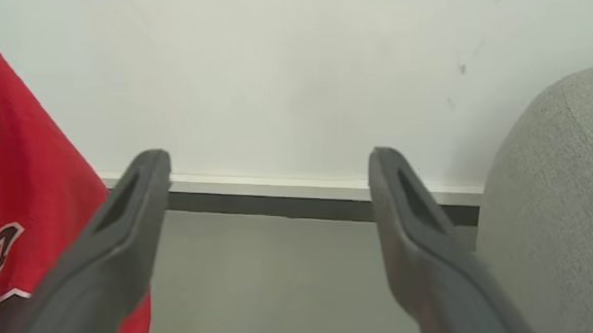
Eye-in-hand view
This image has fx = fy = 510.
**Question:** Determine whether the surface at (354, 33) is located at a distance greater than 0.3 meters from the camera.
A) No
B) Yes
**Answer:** B)

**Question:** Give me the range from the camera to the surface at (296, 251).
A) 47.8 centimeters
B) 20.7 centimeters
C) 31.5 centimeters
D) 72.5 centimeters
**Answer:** D)

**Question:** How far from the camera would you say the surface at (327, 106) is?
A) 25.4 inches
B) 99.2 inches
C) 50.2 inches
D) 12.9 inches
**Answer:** A)

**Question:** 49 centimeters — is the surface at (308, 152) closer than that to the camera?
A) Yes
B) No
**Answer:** B)

